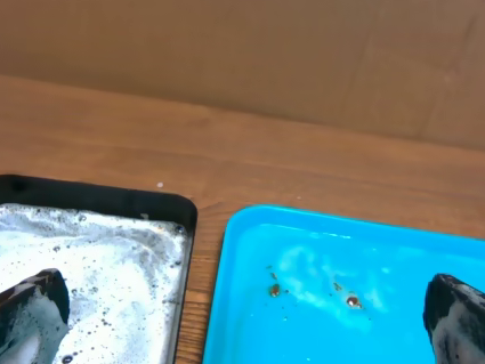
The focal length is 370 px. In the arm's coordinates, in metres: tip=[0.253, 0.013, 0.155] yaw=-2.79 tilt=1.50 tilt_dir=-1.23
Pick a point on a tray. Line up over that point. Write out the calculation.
Tray: at (10, 209)
Going straight down, the gripper lands: below the picture
Offset right in the picture: about -0.182 m
Offset up in the picture: about 0.191 m
Picture right, in the arm's axes = (cos(yaw), sin(yaw)) = (cos(-2.79), sin(-2.79)) = (-0.939, -0.344)
Picture up, in the arm's axes = (-sin(yaw), cos(yaw)) = (0.344, -0.939)
Move = offset right * picture right + offset up * picture up = -0.182 * (-0.939, -0.344) + 0.191 * (0.344, -0.939) = (0.237, -0.117) m
Target = tip + move = (0.253, 0.013) + (0.237, -0.117) = (0.490, -0.104) m
Length of the move = sqrt(0.237^2 + (-0.117)^2) = 0.264 m
Already lined up (within 0.02 m)? 0.264 >= 0.02, so no
